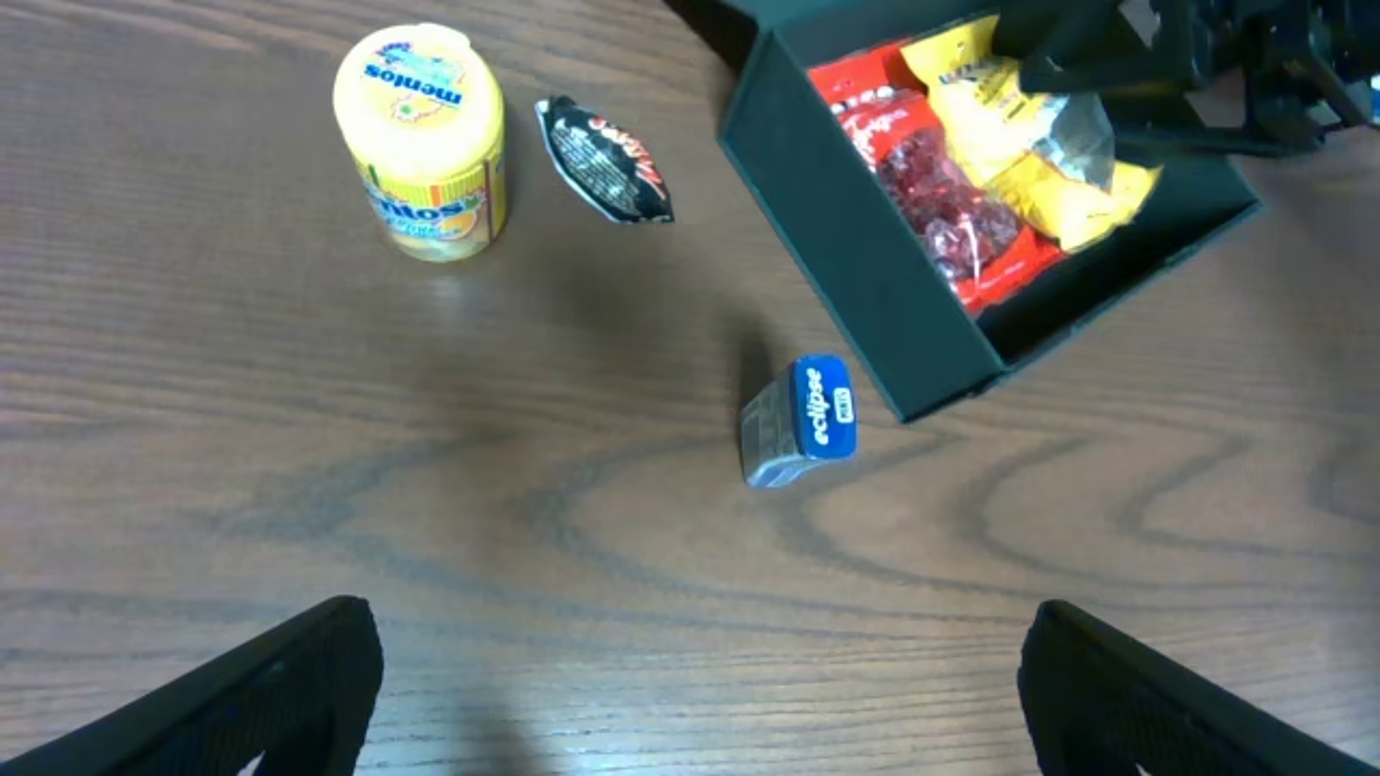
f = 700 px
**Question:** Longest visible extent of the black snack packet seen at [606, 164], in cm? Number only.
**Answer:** 8.0

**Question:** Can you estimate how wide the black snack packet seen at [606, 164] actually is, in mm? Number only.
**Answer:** 36

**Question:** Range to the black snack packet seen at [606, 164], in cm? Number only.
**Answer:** 33.4

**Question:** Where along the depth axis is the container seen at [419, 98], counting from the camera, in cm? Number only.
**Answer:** 23.7

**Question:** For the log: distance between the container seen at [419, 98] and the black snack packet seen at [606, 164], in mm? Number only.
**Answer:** 110

